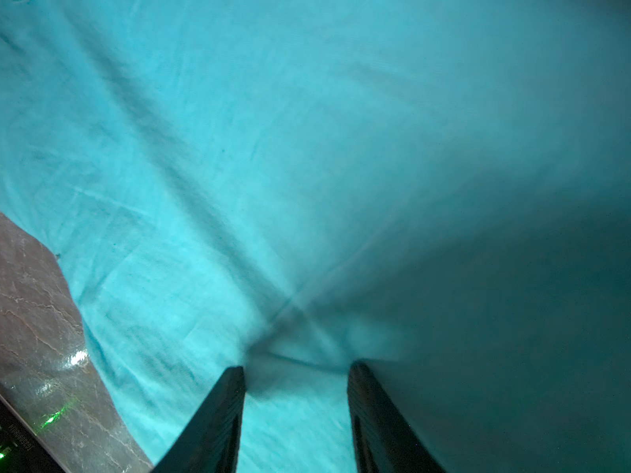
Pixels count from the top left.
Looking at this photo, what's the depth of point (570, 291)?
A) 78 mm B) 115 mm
A
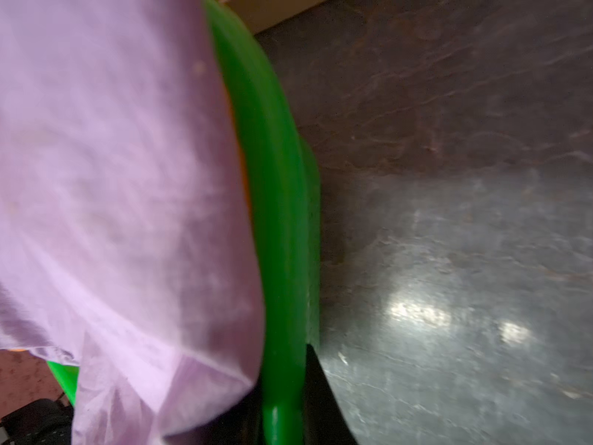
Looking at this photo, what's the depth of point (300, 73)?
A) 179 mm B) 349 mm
A
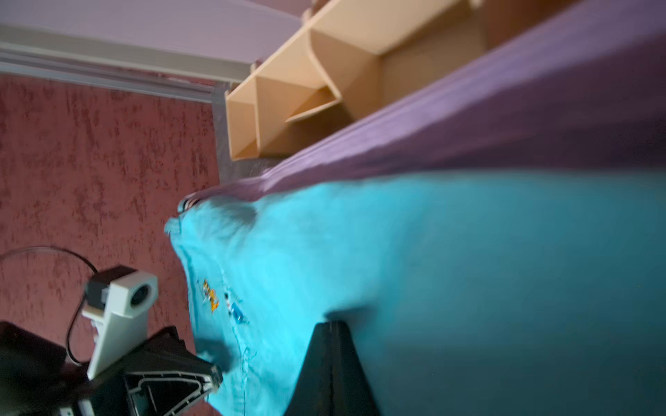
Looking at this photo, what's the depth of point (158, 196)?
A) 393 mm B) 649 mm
B
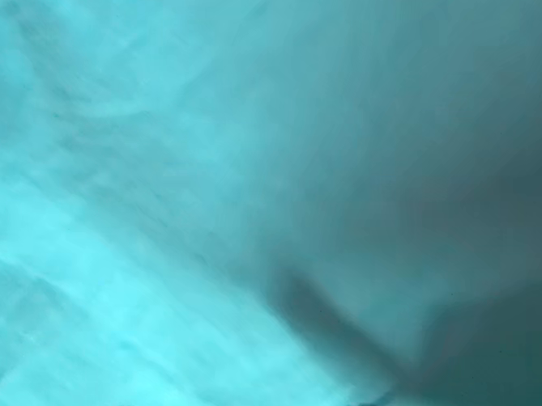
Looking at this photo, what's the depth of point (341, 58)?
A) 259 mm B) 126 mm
B
